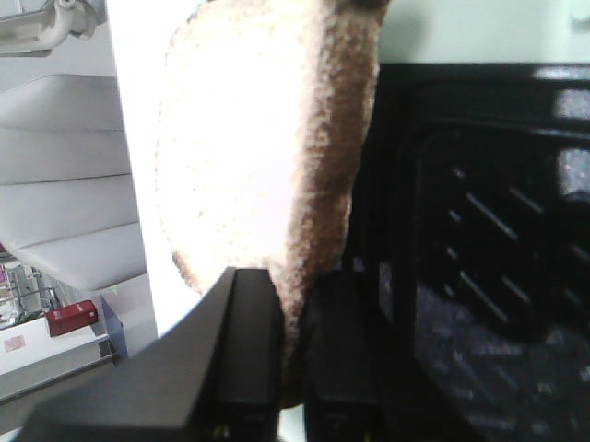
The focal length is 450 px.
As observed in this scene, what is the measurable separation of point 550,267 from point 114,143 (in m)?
1.104

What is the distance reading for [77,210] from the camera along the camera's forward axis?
110.0 centimetres

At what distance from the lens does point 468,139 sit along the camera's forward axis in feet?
0.370

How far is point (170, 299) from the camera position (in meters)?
0.539

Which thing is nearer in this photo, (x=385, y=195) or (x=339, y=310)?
(x=339, y=310)

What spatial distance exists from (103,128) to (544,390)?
42.39 inches

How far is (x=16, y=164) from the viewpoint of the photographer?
1.025 metres

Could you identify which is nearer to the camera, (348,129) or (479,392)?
(348,129)

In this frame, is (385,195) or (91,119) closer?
(385,195)

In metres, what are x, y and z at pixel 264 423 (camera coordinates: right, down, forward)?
(-0.005, 0.036, 0.075)

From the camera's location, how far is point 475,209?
0.379ft

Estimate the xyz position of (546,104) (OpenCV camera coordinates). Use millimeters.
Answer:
(52, -20, 95)

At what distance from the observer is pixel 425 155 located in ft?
0.409

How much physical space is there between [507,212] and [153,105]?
40.7cm

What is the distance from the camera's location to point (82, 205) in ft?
3.625

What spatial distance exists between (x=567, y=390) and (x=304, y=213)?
73 mm

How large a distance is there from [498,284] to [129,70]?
0.479 m

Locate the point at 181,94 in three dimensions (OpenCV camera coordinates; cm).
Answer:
(-3.5, -3.3, 13.9)

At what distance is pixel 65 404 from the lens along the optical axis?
0.064 meters

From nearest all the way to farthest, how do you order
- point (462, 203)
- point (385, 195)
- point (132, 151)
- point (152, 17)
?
point (462, 203) → point (385, 195) → point (152, 17) → point (132, 151)

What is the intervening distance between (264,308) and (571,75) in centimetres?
7.8

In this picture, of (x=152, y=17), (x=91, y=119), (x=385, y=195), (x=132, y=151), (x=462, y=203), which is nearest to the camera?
(x=462, y=203)

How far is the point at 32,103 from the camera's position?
931mm
